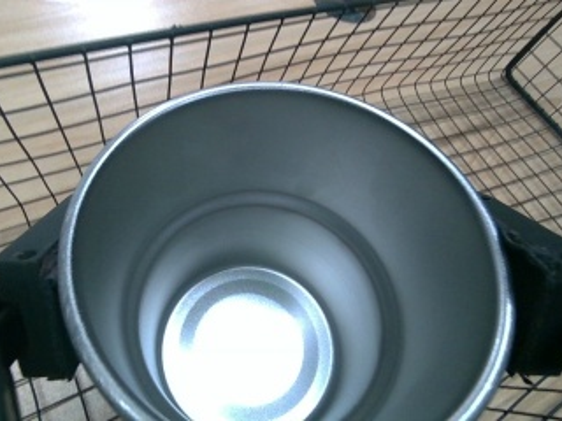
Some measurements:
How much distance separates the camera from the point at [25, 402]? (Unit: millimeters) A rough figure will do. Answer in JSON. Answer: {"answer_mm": 124}
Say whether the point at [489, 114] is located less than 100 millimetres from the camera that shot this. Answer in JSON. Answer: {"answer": false}
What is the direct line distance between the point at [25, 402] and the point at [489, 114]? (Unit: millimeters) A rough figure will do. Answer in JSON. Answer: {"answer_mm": 285}
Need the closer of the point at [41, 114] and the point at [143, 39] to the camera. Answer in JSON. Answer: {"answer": "point at [143, 39]"}
